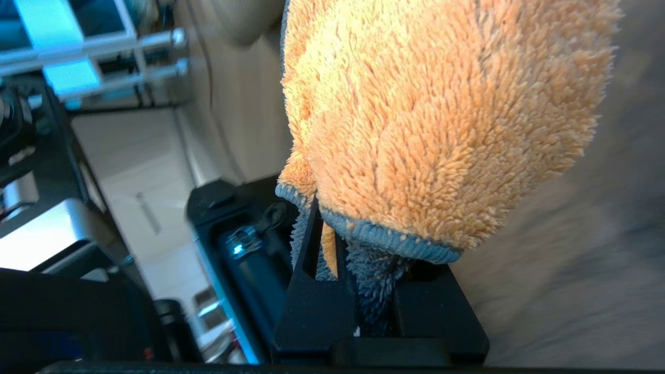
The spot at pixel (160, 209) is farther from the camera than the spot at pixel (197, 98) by 2.9 feet.
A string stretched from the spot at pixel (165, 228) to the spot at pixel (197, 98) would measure 4.3 feet.
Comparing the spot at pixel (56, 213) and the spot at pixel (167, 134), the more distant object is the spot at pixel (167, 134).
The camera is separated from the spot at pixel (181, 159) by 7.0 feet.
